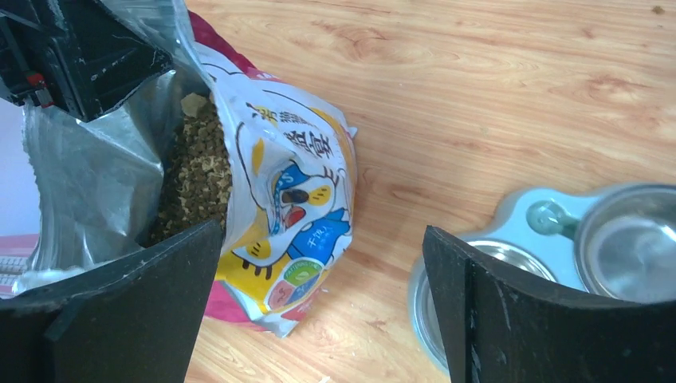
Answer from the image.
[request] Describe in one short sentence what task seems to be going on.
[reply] Dry brown pet food seems to be getting scooped from an open bag, probably to fill a feeding bowl.
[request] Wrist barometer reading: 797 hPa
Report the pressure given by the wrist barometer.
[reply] 797 hPa
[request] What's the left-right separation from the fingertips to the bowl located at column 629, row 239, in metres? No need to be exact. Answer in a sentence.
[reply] The lateral shift required before the jaws line up with the bowl located at column 629, row 239 is 0.29m right.
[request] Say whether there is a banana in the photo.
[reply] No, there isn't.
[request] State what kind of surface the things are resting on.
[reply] They are on a light brown wood-grain surface.
